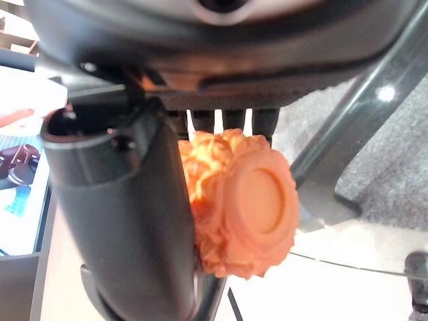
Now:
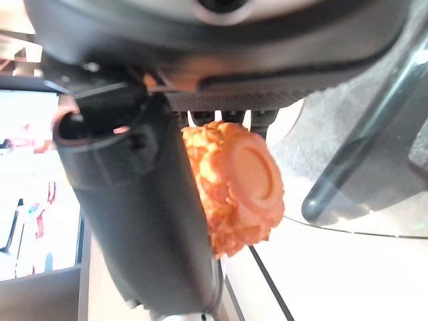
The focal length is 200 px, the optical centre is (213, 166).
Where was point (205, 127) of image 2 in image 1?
moved
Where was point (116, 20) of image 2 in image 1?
on the gripper
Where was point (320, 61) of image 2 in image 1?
on the gripper
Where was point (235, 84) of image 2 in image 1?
on the gripper
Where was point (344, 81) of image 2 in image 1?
on the gripper
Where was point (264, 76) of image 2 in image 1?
on the gripper
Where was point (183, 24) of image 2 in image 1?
on the gripper
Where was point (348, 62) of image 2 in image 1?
on the gripper
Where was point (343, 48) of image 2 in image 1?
on the gripper
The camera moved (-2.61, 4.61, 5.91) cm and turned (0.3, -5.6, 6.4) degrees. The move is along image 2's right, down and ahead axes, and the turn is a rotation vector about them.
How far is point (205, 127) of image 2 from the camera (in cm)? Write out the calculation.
Match in image 1: it moved, so can't triangulate
Depth ≈ 10.5 cm
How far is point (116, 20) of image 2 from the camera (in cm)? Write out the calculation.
Match in image 1: it moves with the camera, so can't triangulate
Depth ≈ 3.9 cm
